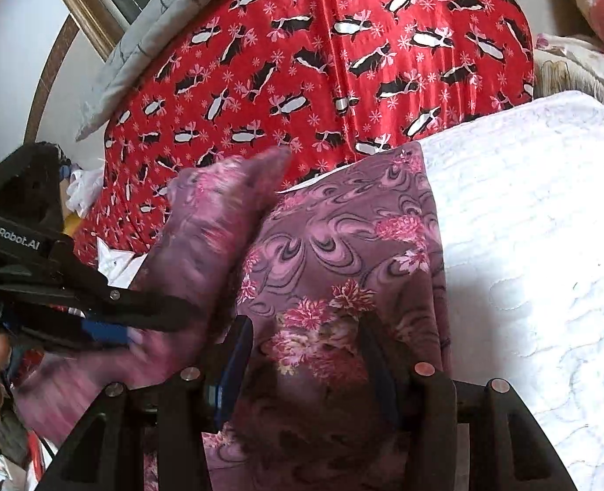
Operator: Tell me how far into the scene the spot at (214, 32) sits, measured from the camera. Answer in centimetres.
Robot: ~26.8 centimetres
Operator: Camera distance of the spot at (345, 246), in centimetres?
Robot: ~14.8 centimetres
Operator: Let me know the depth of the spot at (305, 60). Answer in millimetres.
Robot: ~281 millimetres
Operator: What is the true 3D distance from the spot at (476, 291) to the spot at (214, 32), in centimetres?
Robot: ~40.2 centimetres
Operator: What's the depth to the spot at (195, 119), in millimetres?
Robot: ~362 millimetres
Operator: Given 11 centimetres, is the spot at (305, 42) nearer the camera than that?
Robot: No
